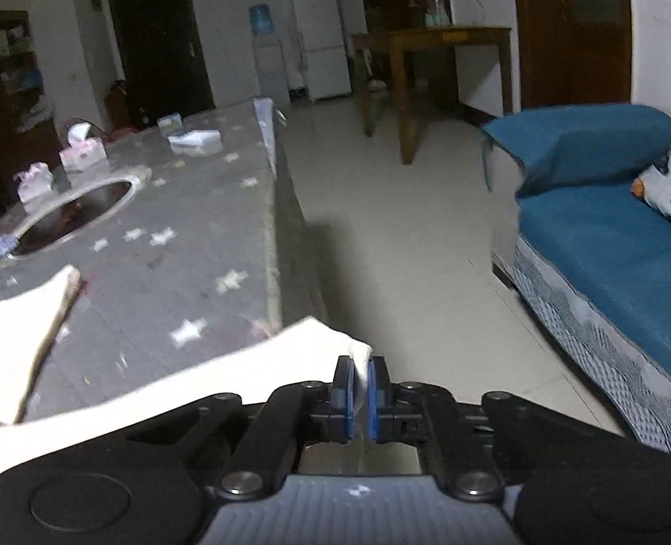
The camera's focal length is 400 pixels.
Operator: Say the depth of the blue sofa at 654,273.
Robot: Around 0.634 m.
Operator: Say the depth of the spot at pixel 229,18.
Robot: Around 3.945 m.
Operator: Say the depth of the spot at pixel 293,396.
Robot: Around 0.094 m.
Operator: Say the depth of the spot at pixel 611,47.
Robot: Around 1.311 m.
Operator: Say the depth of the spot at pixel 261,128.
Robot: Around 0.698 m.
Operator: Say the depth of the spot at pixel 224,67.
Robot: Around 4.255 m.
